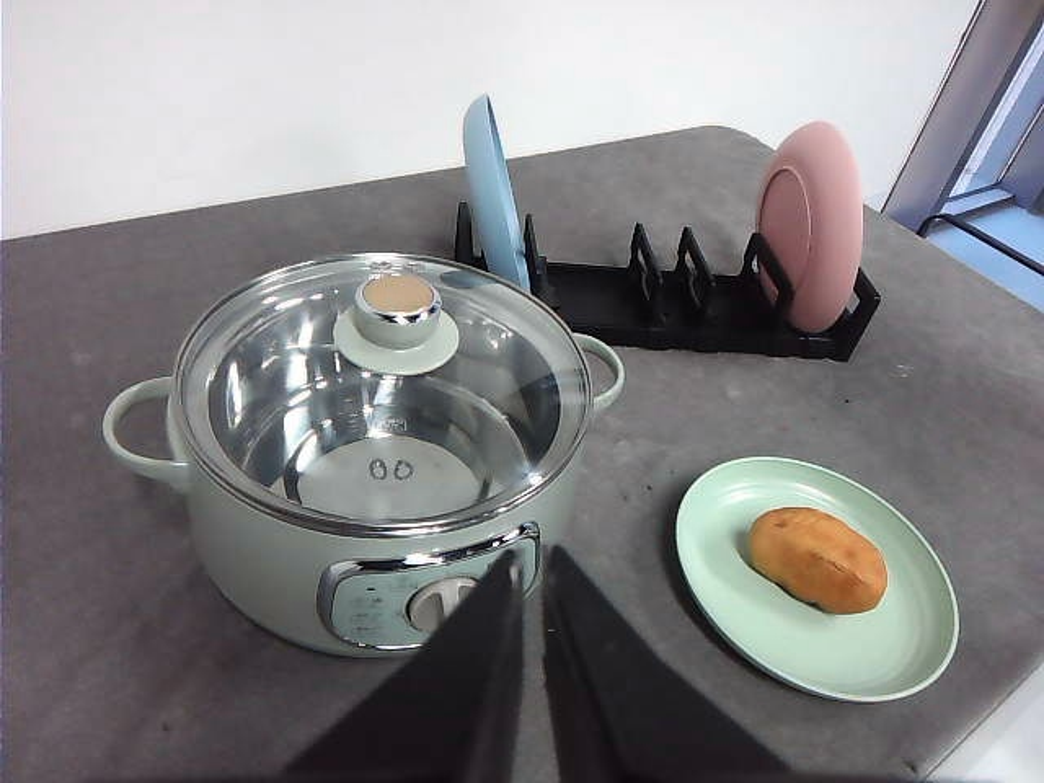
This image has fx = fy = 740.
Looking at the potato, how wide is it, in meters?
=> Somewhere near 0.063 m.
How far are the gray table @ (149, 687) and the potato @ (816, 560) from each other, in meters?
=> Looks like 0.420 m.
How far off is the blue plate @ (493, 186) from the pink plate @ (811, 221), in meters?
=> About 0.284 m, straight-line.
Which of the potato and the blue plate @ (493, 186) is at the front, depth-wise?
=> The potato.
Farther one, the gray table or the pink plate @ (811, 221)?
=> I think the pink plate.
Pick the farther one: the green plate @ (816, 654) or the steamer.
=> Probably the green plate.
